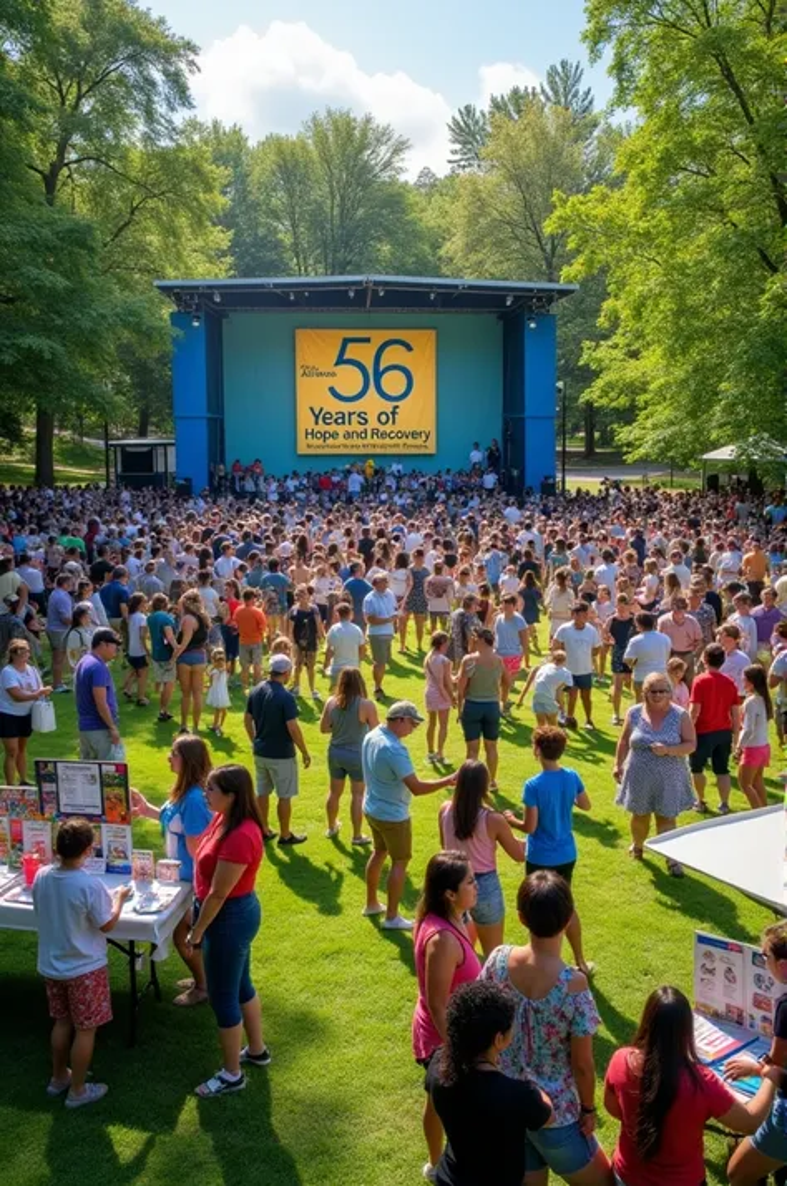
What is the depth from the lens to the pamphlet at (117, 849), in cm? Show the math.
Opposite edges: (116, 824), (118, 874)
Physical size across the view ≈ 25.0 cm
Apparent size = √((118 − 116)² + (874 − 824)²) = 50 px
Focal length ≈ 1000 px
Depth = focal length × physical size / apparent size = 1000 × 25.0 / 50 = 500.0 cm
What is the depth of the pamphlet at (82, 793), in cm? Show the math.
Opposite edges: (79, 761), (79, 816)
Physical size across the view ≈ 27.4 cm
Apparent size = 816 − 761 = 55 px
Depth = focal length × physical size / apparent size = 1000 × 27.4 / 55 = 498.2 cm
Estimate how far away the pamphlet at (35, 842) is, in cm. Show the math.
Opposite edges: (41, 819), (42, 865)
Physical size across the view ≈ 23.0 cm
Apparent size = √((42 − 41)² + (865 − 819)²) = 46 px
Depth = focal length × physical size / apparent size = 1000 × 23.0 / 46 = 500.0 cm
